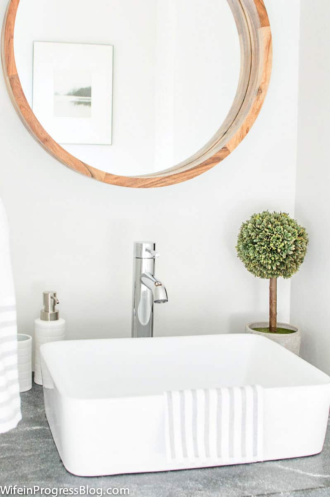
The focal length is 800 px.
Of the textured planter pot and the white towel with gray stripes seen at (214, 425), which is a longer way from the camera? Format: JSON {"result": "textured planter pot"}
Less than 1 meter between the lens and the white ceramic cup? Format: JSON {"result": false}
How far does the camera sit from the soap dispenser in meters? No need to be exact. Format: JSON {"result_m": 1.6}
